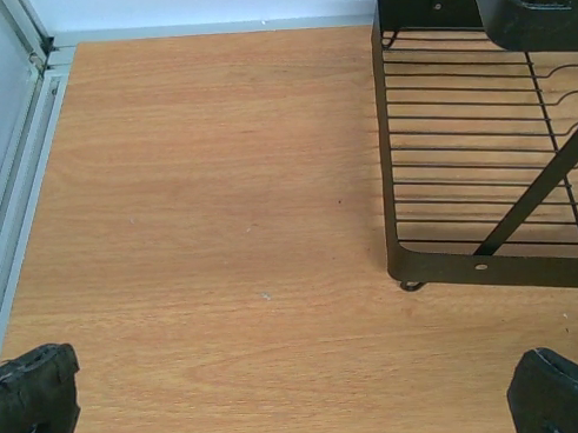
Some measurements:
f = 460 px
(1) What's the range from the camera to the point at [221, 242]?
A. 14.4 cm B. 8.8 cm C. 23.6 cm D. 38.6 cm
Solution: D
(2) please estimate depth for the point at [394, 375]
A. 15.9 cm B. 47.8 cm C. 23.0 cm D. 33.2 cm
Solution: D
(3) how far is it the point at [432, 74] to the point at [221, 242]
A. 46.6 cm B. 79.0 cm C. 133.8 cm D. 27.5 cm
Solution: D
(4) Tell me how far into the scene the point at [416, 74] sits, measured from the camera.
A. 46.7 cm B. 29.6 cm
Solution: A
